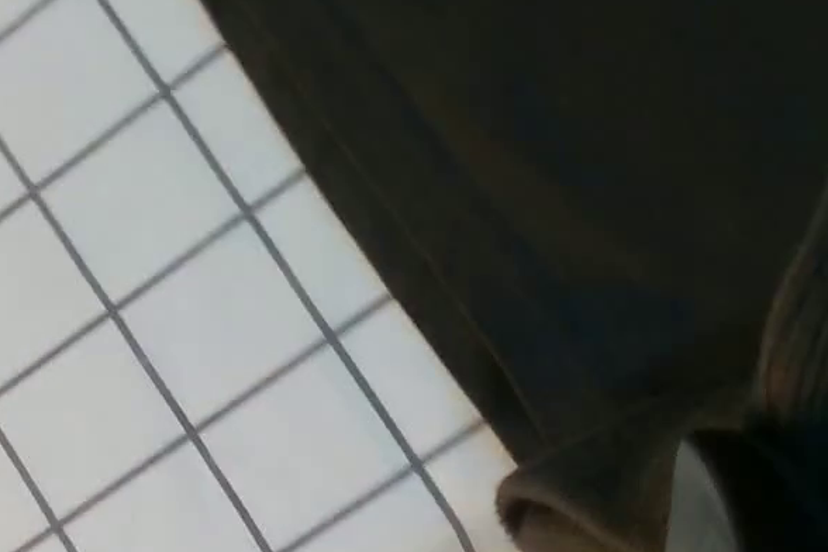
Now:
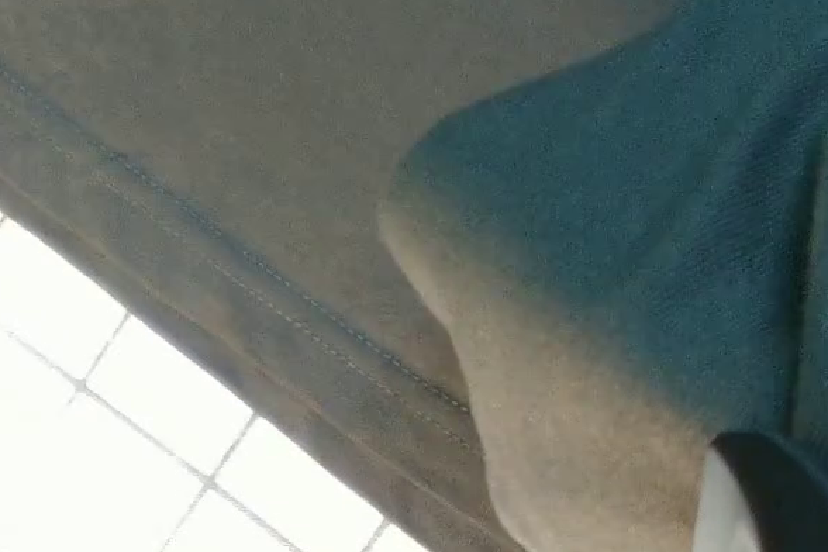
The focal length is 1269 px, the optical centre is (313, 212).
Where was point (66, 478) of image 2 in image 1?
[43, 44]
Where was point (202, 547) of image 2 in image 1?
[137, 138]
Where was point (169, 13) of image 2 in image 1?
out of view
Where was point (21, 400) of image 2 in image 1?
out of view
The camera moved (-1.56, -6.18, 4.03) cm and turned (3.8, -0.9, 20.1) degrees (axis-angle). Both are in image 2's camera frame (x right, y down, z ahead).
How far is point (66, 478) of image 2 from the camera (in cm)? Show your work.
Same point in image 1: (43, 44)
Lens distortion: small
Without the rotation = (43, 44) rotated by (-3.8, 0.9, -20.1) degrees = (38, 226)
Parallax in y = 226 - 478 = -252 px
Pixels from centre = 226 - 212 = 14 px
Depth = (focal length * move down - pixels from centre * move ahead) / parallax = (1269 * (-6.18) - 14 * 4.03) / (-252) = (-7842.42 - 56.42) / (-252) = -7898.84 / (-252) = 31.3 cm
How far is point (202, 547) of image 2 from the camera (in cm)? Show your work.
Same point in image 1: (137, 138)
Lens distortion: small
Without the rotation = (137, 138) rotated by (-3.8, 0.9, -20.1) degrees = (157, 282)
Parallax in y = 282 - 547 = -265 px
Pixels from centre = 282 - 212 = 70 px
Depth = (focal length * move down - pixels from centre * move ahead) / parallax = (1269 * (-6.18) - 70 * 4.03) / (-265) = (-7842.42 - 282.1) / (-265) = -8124.52 / (-265) = 30.7 cm
